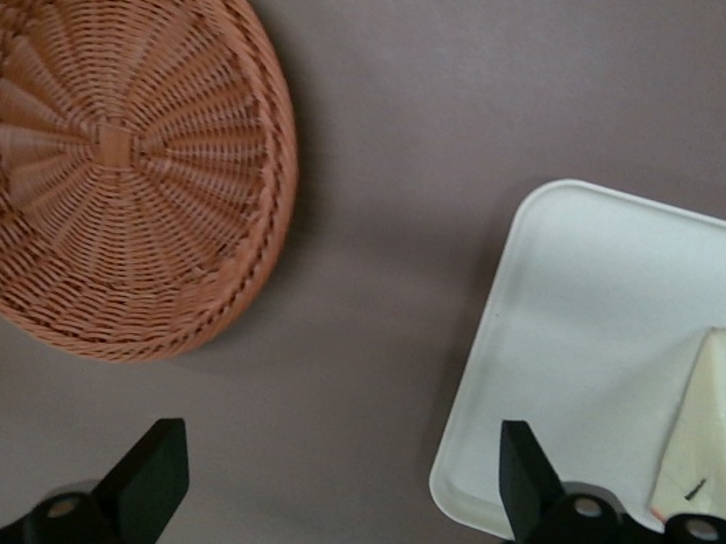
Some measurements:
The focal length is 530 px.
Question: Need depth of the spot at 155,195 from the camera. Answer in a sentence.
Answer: In camera coordinates, the spot at 155,195 has a depth of 38.6 centimeters.

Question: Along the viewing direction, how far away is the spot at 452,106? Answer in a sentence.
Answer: The picture puts the spot at 452,106 at a depth of 33.7 centimeters.

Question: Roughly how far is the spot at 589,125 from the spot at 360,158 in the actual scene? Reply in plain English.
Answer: Straight-line distance, the spot at 589,125 to the spot at 360,158: 14.8 centimeters.

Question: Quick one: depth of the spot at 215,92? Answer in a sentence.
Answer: The spot at 215,92 appears at a camera distance of 35.6 centimeters.

